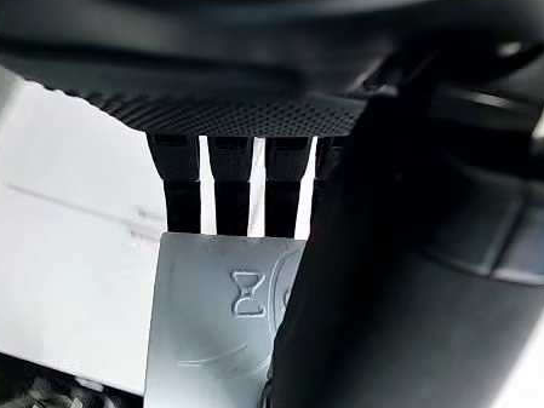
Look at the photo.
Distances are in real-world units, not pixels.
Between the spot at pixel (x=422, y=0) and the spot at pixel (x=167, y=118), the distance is 6.1 cm.
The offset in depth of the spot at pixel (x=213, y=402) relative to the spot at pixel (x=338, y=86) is 4.6 cm.
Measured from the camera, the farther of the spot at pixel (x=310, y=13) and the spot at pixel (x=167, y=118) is the spot at pixel (x=167, y=118).
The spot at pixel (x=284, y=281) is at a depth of 11.6 cm.
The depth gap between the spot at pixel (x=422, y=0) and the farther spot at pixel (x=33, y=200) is 93.6 cm.
